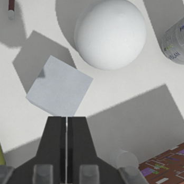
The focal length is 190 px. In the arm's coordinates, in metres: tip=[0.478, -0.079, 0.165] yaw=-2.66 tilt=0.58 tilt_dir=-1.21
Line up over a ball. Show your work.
Ball: pixel (110, 33)
Going straight down, the gripper lands at: (59, 129)
Gap right in the picture ≈ 0.040 m
Gap up in the picture ≈ 0.084 m
Picture right, in the arm's axes = (cos(yaw), sin(yaw)) = (cos(-2.66), sin(-2.66)) = (-0.886, -0.463)
Picture up, in the arm's axes = (-sin(yaw), cos(yaw)) = (0.463, -0.886)
Move = gap right × picture right + gap up × picture up = 0.040 × (-0.886, -0.463) + 0.084 × (0.463, -0.886) = (0.003, -0.093) m
Goal = tip + move = (0.478, -0.079) + (0.003, -0.093) = (0.481, -0.172) m
Length of the move = √(0.003² + (-0.093)²) = 0.093 m
Lined up already (within 0.02 m)? 0.093 ≥ 0.02, so no
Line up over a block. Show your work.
Block: pixel (59, 88)
Going straight down, the gripper lands at: (59, 129)
Gap right in the picture ≈ -0.003 m
Gap up in the picture ≈ 0.038 m
Picture right, in the arm's axes = (cos(yaw), sin(yaw)) = (cos(-2.66), sin(-2.66)) = (-0.886, -0.463)
Picture up, in the arm's axes = (-sin(yaw), cos(yaw)) = (0.463, -0.886)
Move = gap right × picture right + gap up × picture up = -0.003 × (-0.886, -0.463) + 0.038 × (0.463, -0.886) = (0.020, -0.032) m
Goal = tip + move = (0.478, -0.079) + (0.020, -0.032) = (0.498, -0.111) m
Length of the move = √(0.020² + (-0.032)²) = 0.038 m
Lined up already (within 0.02 m)? 0.038 ≥ 0.02, so no
